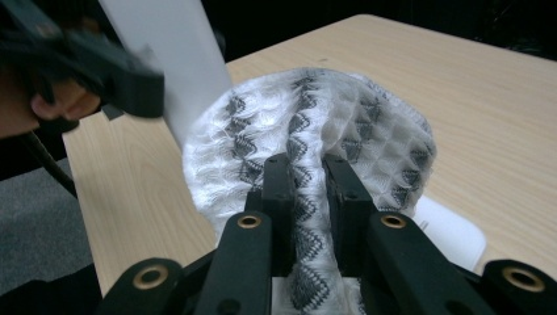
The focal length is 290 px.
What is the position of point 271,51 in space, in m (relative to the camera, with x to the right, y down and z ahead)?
(-0.011, -0.191, 0.509)

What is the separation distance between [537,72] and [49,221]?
5.276ft

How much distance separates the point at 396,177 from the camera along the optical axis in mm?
133

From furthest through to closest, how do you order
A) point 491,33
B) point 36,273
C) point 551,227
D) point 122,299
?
point 491,33
point 36,273
point 551,227
point 122,299

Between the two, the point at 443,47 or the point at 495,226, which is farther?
the point at 443,47

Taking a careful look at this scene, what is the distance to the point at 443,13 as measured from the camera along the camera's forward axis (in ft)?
4.92

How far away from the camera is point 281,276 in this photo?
82 millimetres

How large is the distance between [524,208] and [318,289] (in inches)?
9.80

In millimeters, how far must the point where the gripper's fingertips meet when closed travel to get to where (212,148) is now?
38

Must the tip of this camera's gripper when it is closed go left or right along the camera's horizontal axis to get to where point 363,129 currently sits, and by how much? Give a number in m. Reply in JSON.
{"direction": "right", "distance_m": 0.028}

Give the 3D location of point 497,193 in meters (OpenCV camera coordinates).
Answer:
(0.191, 0.031, 0.246)

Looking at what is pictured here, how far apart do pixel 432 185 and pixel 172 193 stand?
0.805 feet

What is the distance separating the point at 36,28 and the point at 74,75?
0.02m

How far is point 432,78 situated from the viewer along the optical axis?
39.2 centimetres

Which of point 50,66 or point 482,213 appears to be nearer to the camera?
point 50,66

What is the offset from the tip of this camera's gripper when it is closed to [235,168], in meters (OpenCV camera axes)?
(-0.026, -0.004, 0.002)

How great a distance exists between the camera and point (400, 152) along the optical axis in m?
0.13

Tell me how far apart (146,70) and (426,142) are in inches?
4.85

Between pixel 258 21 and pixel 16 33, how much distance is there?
1285 mm

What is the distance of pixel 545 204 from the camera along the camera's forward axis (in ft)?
0.77

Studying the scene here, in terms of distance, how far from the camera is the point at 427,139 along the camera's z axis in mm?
131

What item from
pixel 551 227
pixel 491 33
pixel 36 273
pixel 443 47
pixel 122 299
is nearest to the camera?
pixel 122 299

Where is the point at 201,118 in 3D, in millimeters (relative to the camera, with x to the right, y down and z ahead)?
(-33, -17, 123)

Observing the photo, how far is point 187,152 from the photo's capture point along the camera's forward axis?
120mm

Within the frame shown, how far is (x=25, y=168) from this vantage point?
112.6cm

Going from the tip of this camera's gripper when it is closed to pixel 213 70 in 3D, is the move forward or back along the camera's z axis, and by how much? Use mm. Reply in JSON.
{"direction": "forward", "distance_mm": 20}
